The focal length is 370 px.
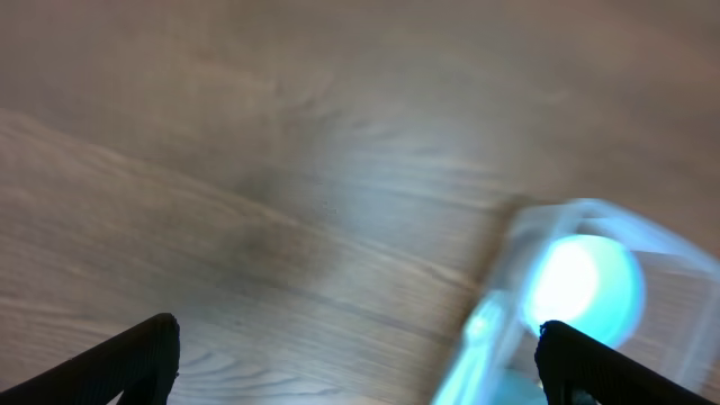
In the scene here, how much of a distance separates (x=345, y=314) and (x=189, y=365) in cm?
16.7

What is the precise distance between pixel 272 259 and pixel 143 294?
131mm

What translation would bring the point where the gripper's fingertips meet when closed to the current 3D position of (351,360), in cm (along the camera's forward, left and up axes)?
(29.9, 1.0, -13.6)

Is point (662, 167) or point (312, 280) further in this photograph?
point (662, 167)

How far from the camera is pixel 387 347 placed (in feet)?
1.312

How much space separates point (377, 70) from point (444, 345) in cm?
31.2

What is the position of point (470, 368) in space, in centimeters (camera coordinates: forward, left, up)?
(41.4, -12.4, -18.8)

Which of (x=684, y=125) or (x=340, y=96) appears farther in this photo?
(x=684, y=125)

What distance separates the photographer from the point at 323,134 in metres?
0.383

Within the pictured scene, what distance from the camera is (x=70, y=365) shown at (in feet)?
0.216

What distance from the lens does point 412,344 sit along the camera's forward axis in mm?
404

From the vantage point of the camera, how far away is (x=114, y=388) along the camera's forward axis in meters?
0.071

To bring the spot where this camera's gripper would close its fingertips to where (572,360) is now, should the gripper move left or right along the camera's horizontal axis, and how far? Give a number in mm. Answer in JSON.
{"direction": "right", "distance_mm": 48}

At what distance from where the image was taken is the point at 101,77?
13.82 inches

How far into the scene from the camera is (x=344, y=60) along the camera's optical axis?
1.257 ft

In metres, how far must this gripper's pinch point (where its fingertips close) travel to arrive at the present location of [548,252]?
0.285

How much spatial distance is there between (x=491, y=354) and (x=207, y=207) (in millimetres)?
351

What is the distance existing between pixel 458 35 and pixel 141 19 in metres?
0.325

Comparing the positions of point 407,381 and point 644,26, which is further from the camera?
point 644,26

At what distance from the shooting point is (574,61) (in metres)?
0.419

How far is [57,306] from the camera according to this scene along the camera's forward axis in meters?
0.353

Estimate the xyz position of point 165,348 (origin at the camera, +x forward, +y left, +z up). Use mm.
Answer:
(89, 48, -35)

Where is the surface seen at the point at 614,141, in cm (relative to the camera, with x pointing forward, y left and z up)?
(43.0, -30.1, 7.4)

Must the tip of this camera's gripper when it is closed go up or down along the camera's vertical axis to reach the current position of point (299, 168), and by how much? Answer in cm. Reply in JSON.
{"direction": "up", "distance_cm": 7.1}

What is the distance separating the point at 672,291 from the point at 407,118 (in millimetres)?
394
